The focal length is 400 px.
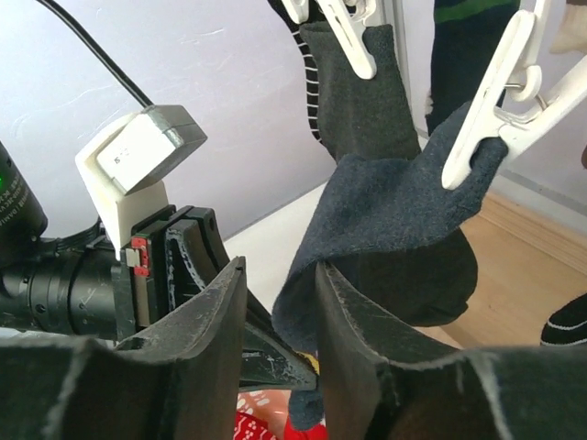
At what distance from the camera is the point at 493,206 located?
602 millimetres

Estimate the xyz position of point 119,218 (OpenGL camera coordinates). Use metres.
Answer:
(-0.081, 0.001, -0.181)

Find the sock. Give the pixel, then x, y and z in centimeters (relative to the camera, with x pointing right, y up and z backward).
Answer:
(388, 211), at (3.3, 0.3, -13.9)

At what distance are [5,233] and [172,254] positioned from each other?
84 millimetres

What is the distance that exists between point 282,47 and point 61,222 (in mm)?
488

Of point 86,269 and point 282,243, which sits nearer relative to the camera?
point 86,269

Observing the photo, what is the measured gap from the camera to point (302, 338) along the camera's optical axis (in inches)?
7.21

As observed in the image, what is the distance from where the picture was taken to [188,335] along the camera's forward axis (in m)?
0.08

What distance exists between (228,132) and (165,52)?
0.569ft

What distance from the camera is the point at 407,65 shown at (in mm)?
789

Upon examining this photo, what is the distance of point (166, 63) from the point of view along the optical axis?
0.61 meters

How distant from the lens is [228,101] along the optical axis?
27.28 inches

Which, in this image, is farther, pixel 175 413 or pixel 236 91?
pixel 236 91

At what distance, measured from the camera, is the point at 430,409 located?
0.143 feet

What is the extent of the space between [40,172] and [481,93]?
2.212ft

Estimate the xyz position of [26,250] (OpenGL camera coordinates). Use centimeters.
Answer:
(-14.2, -1.6, -20.5)

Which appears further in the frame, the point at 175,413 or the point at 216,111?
the point at 216,111

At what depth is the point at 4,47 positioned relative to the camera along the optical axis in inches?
20.10
